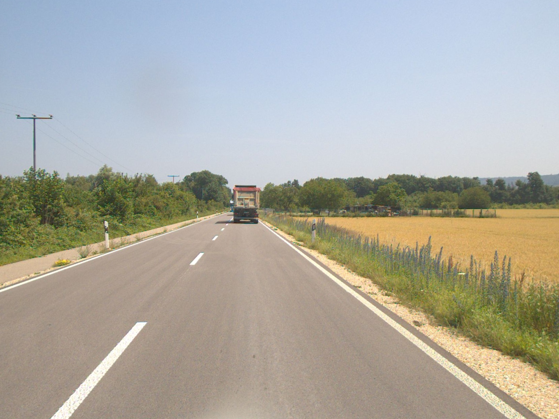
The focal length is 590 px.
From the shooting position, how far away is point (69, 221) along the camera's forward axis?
33.2m

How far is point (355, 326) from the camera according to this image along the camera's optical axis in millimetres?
7749

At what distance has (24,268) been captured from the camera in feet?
59.8

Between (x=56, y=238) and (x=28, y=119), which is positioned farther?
(x=28, y=119)

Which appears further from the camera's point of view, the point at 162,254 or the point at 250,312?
the point at 162,254

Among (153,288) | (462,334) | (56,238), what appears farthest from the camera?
(56,238)

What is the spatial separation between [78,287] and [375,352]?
23.9 feet

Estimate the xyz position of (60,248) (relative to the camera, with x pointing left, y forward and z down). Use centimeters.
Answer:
(992, 2627, 170)

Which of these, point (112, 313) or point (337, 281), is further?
point (337, 281)

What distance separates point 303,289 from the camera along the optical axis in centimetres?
1116

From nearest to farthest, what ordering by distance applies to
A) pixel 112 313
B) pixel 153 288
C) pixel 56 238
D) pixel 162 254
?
pixel 112 313
pixel 153 288
pixel 162 254
pixel 56 238

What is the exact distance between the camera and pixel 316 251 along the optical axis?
853 inches

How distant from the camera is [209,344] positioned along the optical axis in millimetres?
6771

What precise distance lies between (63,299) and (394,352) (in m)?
6.17

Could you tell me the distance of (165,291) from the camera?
10.7 m

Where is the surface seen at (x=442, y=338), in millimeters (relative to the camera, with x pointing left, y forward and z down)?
(-2011, 7340, 1520)

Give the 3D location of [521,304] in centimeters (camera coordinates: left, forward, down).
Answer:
(-360, 887, 135)

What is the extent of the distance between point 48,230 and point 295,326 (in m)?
22.7

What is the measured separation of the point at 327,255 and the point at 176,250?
5.63 meters

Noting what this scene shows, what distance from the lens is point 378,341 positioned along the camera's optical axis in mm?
6920

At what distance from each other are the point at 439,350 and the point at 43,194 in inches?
1175

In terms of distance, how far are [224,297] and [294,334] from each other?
298cm

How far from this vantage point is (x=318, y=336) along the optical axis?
7.13 meters
